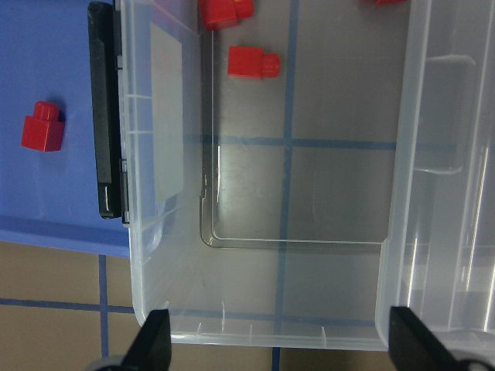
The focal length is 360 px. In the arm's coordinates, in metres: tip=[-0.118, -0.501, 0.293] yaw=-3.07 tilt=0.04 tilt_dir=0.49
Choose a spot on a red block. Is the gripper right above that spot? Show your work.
Red block: at (43, 129)
Going straight down, the gripper lands at: (270, 201)
Error right in the picture ≈ -0.268 m
Error up in the picture ≈ 0.096 m
Picture right, in the arm's axes = (cos(yaw), sin(yaw)) = (cos(-3.07), sin(-3.07)) = (-0.997, -0.072)
Picture up, in the arm's axes = (-sin(yaw), cos(yaw)) = (0.072, -0.997)
Move = error right × picture right + error up × picture up = -0.268 × (-0.997, -0.072) + 0.096 × (0.072, -0.997) = (0.274, -0.076) m
Goal = tip + move = (-0.118, -0.501) + (0.274, -0.076) = (0.156, -0.577) m
Length of the move = √(0.274² + (-0.076)²) = 0.284 m
Lined up (within 0.02 m)? 0.284 ≥ 0.02, so no
